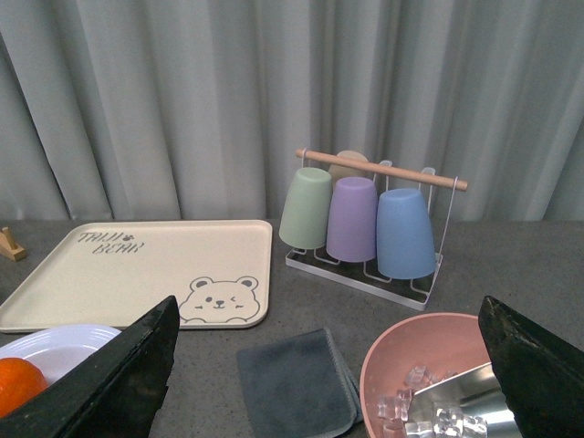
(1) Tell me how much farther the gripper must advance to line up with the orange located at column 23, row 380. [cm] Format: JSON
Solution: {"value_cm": 15.3}
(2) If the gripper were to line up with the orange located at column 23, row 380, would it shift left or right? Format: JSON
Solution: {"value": "left"}
